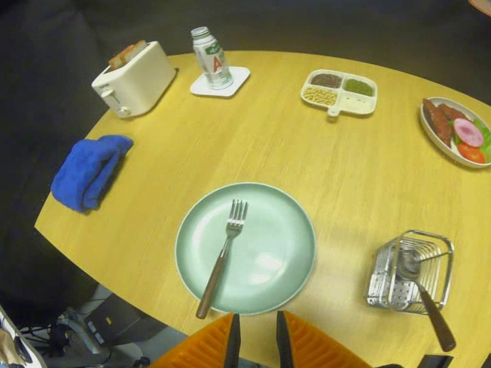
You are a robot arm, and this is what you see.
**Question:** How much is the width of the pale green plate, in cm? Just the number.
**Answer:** 20.5

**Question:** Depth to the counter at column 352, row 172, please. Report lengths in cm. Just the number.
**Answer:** 37.8

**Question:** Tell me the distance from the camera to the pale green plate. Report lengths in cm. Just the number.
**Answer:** 35.3

